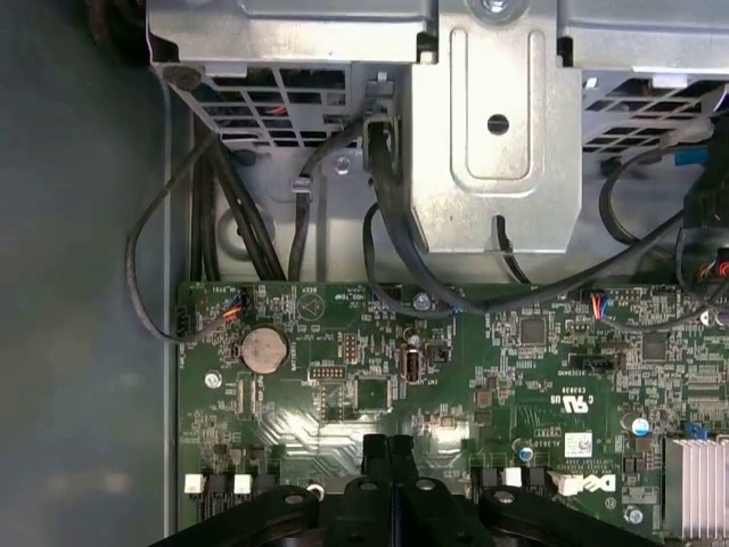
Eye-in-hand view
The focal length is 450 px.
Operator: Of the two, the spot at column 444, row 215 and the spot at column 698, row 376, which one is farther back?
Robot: The spot at column 698, row 376 is further.
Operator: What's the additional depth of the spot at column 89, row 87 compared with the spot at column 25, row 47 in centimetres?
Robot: My estimate is 2.8 centimeters.
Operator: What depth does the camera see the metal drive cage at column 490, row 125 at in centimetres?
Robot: 12.7 centimeters.
